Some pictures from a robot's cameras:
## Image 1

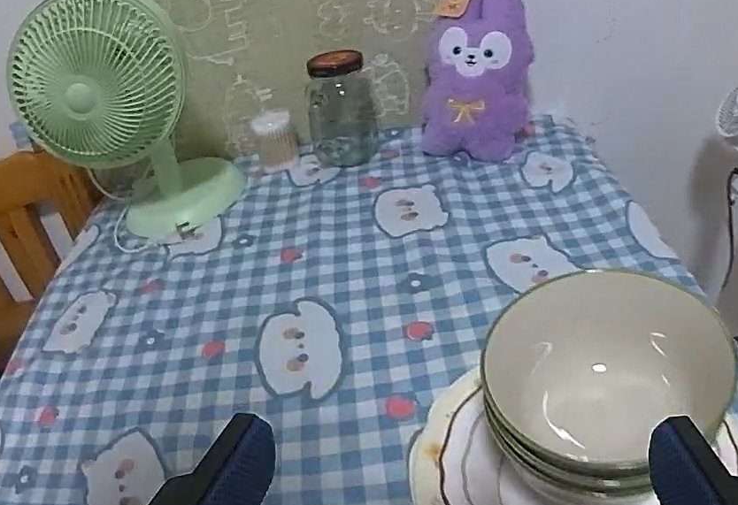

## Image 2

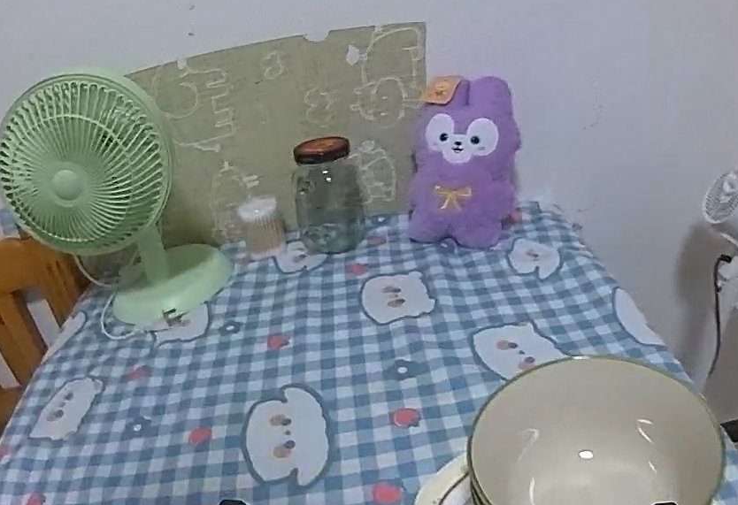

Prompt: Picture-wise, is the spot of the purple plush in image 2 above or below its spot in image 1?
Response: below

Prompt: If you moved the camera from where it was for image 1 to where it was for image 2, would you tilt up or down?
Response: up

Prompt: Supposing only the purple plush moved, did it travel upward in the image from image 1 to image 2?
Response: no

